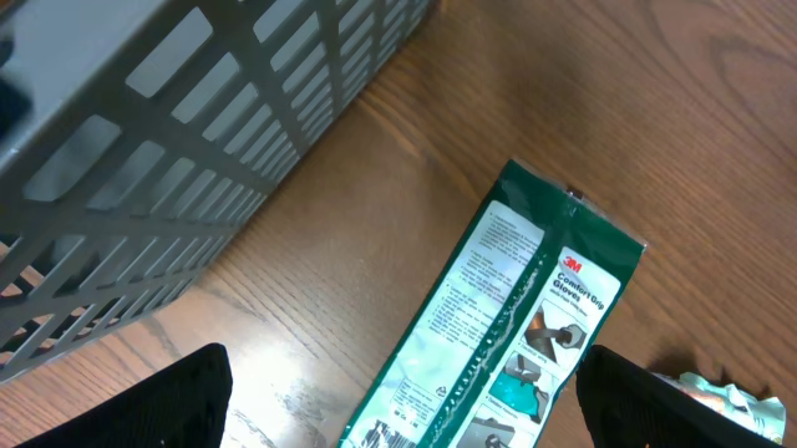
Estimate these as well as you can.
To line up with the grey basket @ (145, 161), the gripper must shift left.
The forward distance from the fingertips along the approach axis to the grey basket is 50 millimetres.
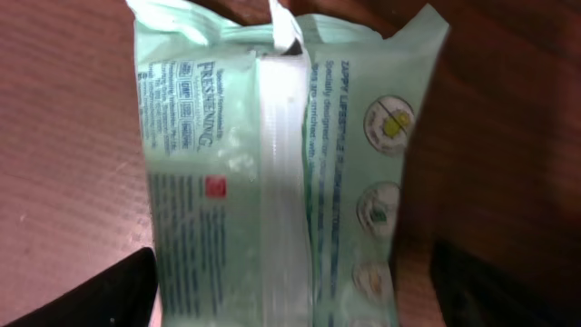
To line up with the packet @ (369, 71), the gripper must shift right.
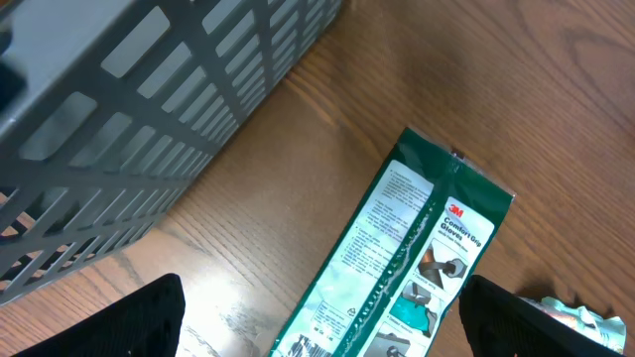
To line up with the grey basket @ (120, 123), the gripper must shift left.
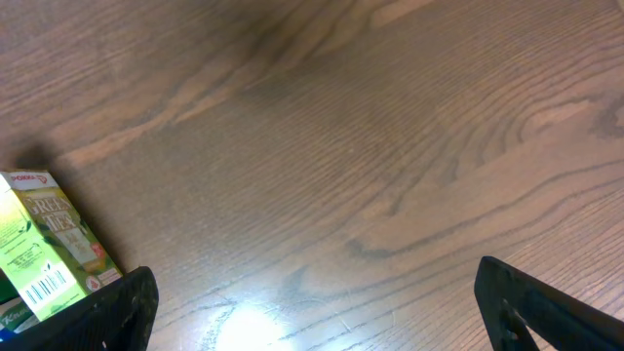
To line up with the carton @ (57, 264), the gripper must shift left.
